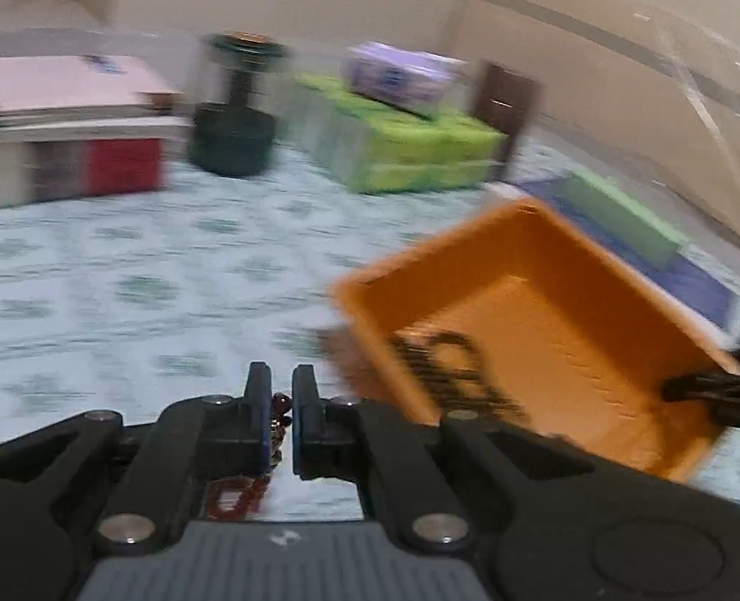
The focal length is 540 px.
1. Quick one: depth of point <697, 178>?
roughly 1240 mm
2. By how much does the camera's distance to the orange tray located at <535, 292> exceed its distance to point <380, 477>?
roughly 391 mm
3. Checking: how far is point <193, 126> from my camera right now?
roughly 569 mm
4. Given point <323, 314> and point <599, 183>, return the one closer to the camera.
point <323, 314>
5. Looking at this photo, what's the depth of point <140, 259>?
roughly 414 mm
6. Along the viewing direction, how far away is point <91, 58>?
roughly 511 mm
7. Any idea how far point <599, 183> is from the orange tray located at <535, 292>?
roughly 305 mm
